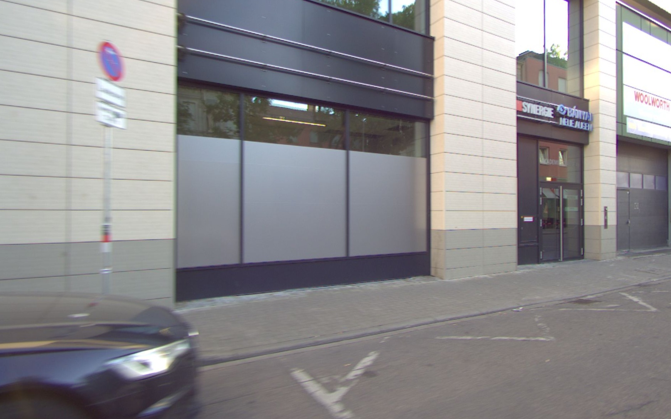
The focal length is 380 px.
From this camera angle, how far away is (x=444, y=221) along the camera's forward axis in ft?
28.3

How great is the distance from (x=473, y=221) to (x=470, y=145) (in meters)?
1.74

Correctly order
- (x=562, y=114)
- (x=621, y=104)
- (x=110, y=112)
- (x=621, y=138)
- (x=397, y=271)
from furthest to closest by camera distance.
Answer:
1. (x=621, y=138)
2. (x=621, y=104)
3. (x=562, y=114)
4. (x=397, y=271)
5. (x=110, y=112)

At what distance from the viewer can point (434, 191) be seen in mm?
8737

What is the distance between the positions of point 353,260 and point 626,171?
12981 millimetres

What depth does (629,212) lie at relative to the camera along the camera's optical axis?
14.4 m

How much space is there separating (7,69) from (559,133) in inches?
501

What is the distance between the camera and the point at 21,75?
4966mm

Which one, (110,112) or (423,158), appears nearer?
(110,112)

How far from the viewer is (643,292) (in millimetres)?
7067

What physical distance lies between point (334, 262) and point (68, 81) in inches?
201

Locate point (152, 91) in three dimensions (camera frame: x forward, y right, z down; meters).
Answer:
(5.72, -2.73, -1.69)

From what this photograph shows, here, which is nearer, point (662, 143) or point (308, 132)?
point (662, 143)

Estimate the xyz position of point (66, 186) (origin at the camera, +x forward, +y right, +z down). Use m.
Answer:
(5.22, -3.63, -0.30)

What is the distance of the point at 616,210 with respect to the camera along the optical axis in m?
13.8

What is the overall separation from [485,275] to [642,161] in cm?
1118

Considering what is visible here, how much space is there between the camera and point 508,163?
966cm

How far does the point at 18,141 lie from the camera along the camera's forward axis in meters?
4.96

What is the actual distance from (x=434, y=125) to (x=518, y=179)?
3.65 metres

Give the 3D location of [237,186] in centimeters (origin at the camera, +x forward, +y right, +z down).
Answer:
(679, -174, -40)

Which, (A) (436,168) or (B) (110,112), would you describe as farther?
(A) (436,168)

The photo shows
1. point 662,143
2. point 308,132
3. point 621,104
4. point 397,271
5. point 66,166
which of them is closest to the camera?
point 66,166

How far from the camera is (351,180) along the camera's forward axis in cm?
791
